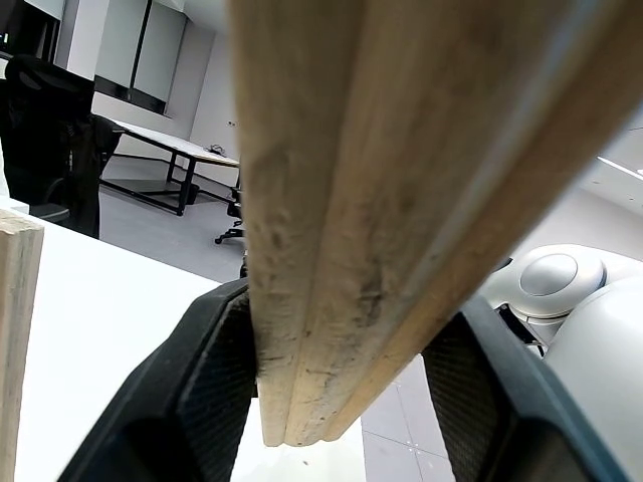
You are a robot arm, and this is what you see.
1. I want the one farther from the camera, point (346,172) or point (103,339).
Point (103,339)
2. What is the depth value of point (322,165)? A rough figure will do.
0.04 m
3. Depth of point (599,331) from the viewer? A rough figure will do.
0.17 m
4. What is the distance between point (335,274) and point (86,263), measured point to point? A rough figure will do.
0.67 m
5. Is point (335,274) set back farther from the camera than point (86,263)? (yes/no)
No
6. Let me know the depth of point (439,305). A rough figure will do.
0.06 m
